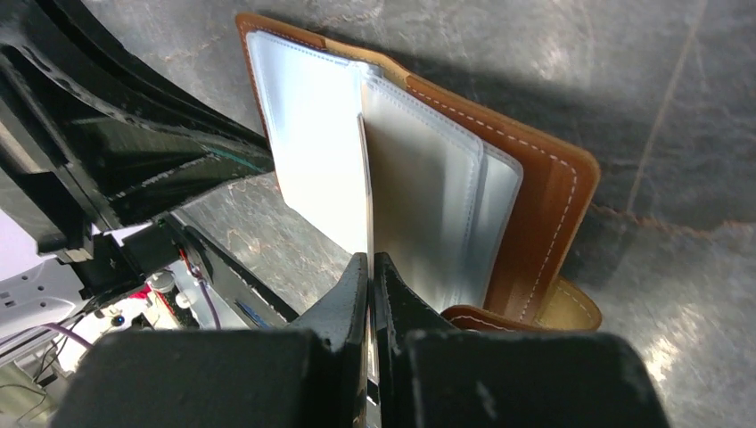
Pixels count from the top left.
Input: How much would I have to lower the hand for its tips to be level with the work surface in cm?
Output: 2.3 centimeters
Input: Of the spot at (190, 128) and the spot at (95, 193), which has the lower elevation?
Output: the spot at (190, 128)
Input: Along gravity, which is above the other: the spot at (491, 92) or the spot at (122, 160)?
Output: the spot at (122, 160)
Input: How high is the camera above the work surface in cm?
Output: 9.5 centimeters
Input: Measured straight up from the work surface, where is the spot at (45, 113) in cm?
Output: 8.6 centimeters
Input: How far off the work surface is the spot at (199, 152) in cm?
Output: 4.1 centimeters
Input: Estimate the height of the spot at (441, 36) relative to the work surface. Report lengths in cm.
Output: 0.0 centimeters
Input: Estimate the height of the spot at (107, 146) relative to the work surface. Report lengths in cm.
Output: 7.3 centimeters
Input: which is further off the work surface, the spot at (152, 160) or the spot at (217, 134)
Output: the spot at (152, 160)
